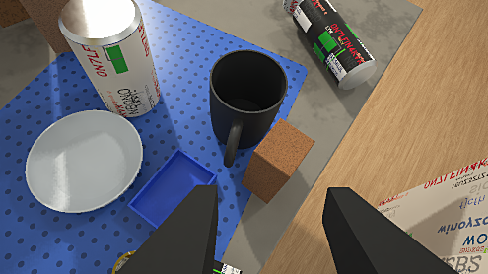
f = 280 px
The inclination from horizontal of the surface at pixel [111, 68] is 90 deg.
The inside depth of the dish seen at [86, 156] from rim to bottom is 2 cm.
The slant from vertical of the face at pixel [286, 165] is 90 deg.
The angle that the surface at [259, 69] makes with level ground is 89 deg.
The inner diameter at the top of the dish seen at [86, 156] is 11 cm.
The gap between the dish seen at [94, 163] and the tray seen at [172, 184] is 1 cm.
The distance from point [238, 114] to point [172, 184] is 11 cm.
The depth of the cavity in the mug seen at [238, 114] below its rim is 8 cm.
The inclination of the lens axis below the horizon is 63 deg.
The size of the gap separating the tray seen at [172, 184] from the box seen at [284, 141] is 3 cm.
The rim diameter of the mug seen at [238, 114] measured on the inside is 7 cm.
